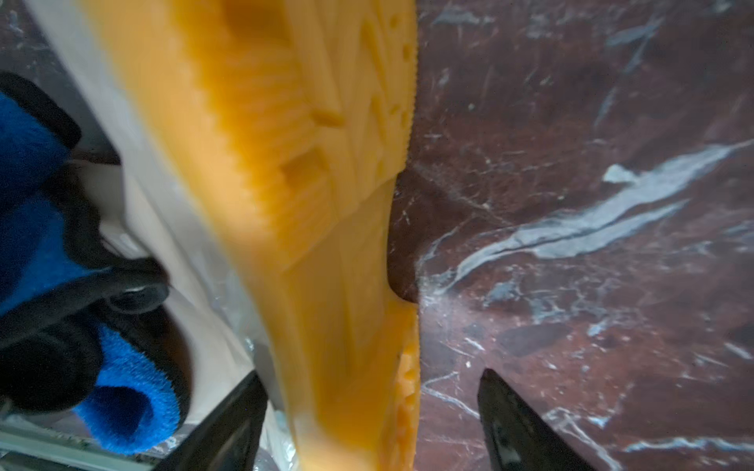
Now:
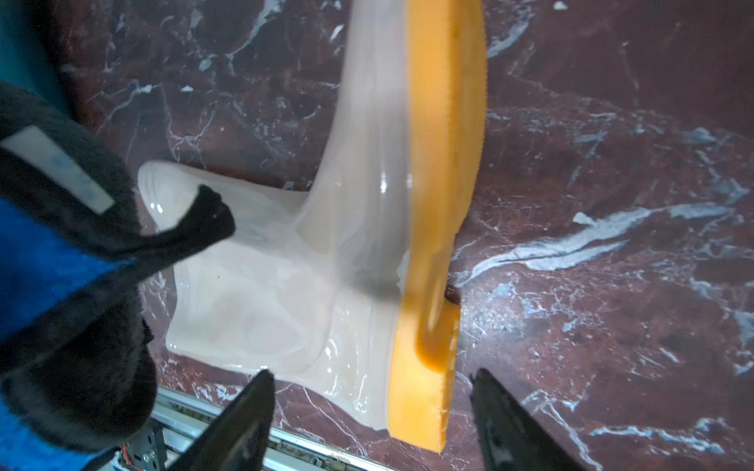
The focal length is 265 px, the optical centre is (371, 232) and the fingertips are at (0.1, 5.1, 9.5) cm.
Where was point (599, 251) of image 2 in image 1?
[643, 221]
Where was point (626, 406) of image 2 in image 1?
[673, 416]
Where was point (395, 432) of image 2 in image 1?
out of view
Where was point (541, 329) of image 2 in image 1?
[558, 335]
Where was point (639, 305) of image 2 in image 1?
[700, 291]
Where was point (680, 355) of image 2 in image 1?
[752, 350]
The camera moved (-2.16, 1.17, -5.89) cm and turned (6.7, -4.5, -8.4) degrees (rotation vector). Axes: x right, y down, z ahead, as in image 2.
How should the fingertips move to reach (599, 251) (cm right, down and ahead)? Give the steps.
In image 1: (643, 221)
Lens distortion: small
With the camera's turn undone = (643, 221) rotated by (-6.7, 4.5, 8.4) degrees = (689, 298)
Shift in x = 689 − 599 = 90 px
Pixels from centre = 689 − 371 = 318 px
Depth = (focal length × move right − pixels from centre × move ahead) ÷ shift = (265 × (-2.16) − 318 × (-5.89)) ÷ 90 = (-572.4 − (-1873.02)) ÷ 90 = 1300.62 ÷ 90 = 14.5 cm
Right of the camera = (x − centre x) × depth ÷ focal length = (599 − 371) × 14.5 ÷ 265 = 12.5 cm
Down from the camera = (y − centre y) × depth ÷ focal length = (251 − 232) × 14.5 ÷ 265 = 1.0 cm
From the fingertips = (right, down, depth) − fingertips = (12.5, 1.0, 14.5) − (0.1, 5.1, 9.5) = (12.4, -4.1, 5.0) cm
If I closed now, would that point be between the fingertips? no
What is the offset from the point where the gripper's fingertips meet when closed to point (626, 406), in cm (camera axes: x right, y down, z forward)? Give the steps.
In image 1: (673, 416)
Lens distortion: small
With the camera's turn undone = (673, 416) rotated by (-6.7, 4.5, 8.4) degrees = (725, 546)
Shift in y = 546 − 406 = 140 px
Pixels from centre = 546 − 232 = 314 px
Depth = (focal length × move down − pixels from centre × move ahead) ÷ shift = (265 × 1.17 − 314 × (-5.89)) ÷ 140 = (310.05 − (-1849.46)) ÷ 140 = 2159.51 ÷ 140 = 15.4 cm
Right of the camera ≈ 14.9 cm
Down from the camera ≈ 9.5 cm
From the fingertips = (right, down, depth) − fingertips = (14.9, 9.5, 15.4) − (0.1, 5.1, 9.5) = (14.8, 4.4, 5.9) cm
If I closed now, would that point be between the fingertips? no
